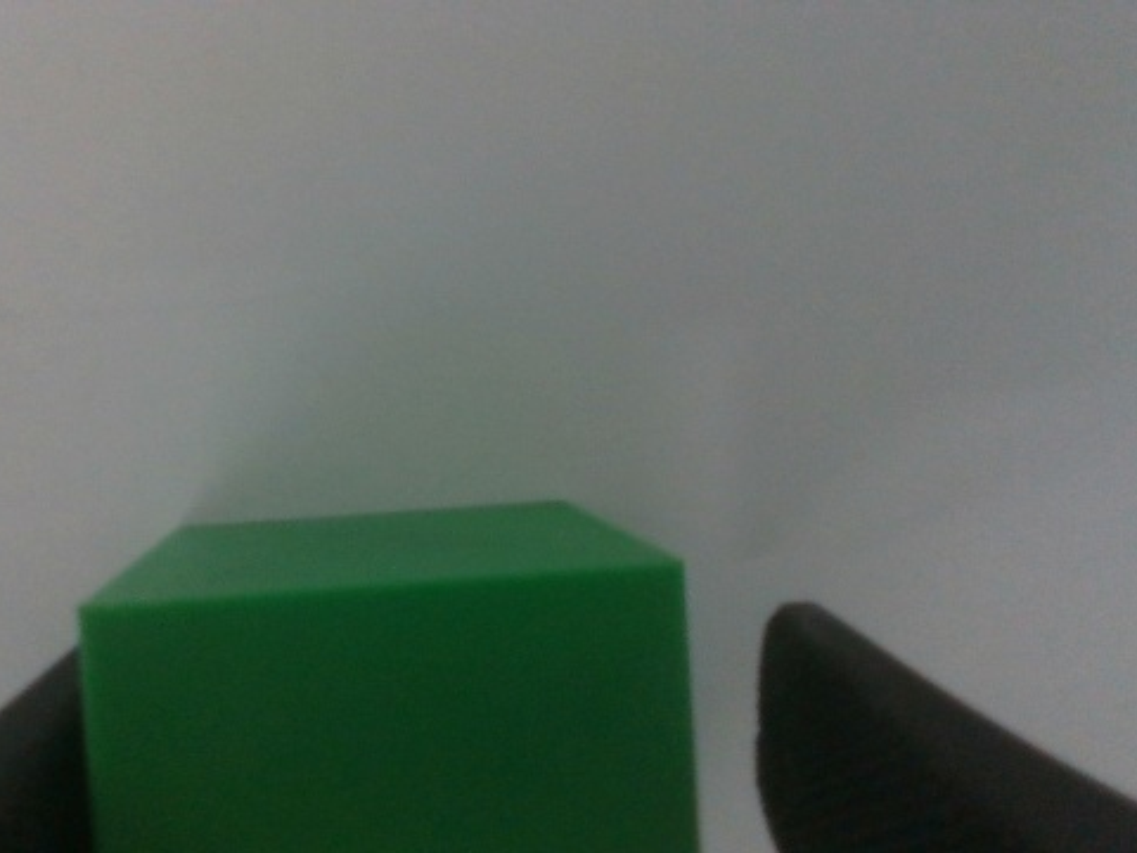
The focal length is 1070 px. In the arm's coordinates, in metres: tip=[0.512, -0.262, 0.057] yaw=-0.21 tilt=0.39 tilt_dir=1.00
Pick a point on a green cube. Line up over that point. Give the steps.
Green cube: at (384, 688)
Spot straight below the gripper: (468, 706)
Offset right in the image ≈ -0.012 m
Offset up in the image ≈ 0.009 m
Image right, in the arm's axes = (cos(yaw), sin(yaw)) = (cos(-0.21), sin(-0.21)) = (0.978, -0.208)
Image up, in the arm's axes = (-sin(yaw), cos(yaw)) = (0.208, 0.978)
Move = offset right · image right + offset up · image up = -0.012 · (0.978, -0.208) + 0.009 · (0.208, 0.978) = (-0.010, 0.011) m
Goal = tip + move = (0.512, -0.262) + (-0.010, 0.011) = (0.502, -0.251) m
Length of the move = √((-0.010)² + 0.011²) = 0.015 m
Already lined up (within 0.02 m)? 0.015 < 0.02, so yes
